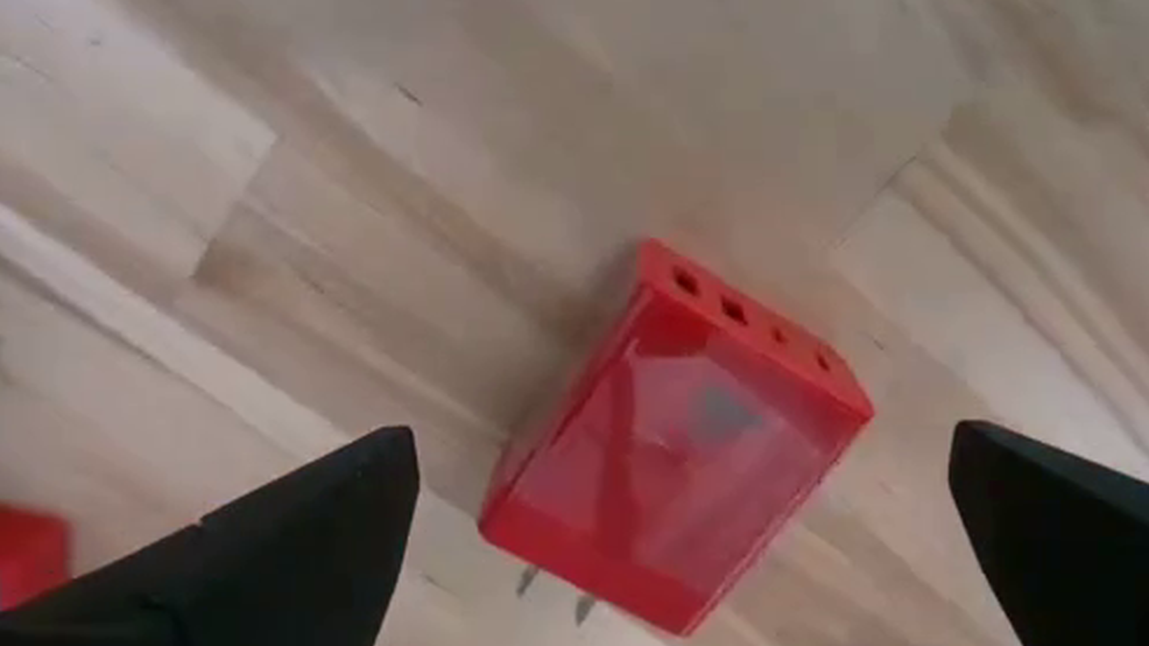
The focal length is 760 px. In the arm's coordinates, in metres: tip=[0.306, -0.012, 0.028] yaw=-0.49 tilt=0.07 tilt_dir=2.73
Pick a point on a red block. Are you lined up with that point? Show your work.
Red block: pixel (674, 469)
Spot straight below the gripper: (699, 394)
Offset right in the picture ≈ -0.003 m
Offset up in the picture ≈ -0.015 m
Picture right, in the arm's axes = (cos(yaw), sin(yaw)) = (cos(-0.49), sin(-0.49)) = (0.882, -0.471)
Picture up, in the arm's axes = (-sin(yaw), cos(yaw)) = (0.471, 0.882)
Move = offset right × picture right + offset up × picture up = -0.003 × (0.882, -0.471) + (-0.015) × (0.471, 0.882) = (-0.010, -0.012) m
Goal = tip + move = (0.306, -0.012) + (-0.010, -0.012) = (0.296, -0.024) m
Length of the move = √((-0.010)² + (-0.012)²) = 0.016 m
Lined up (within 0.02 m)? 0.016 < 0.02, so yes
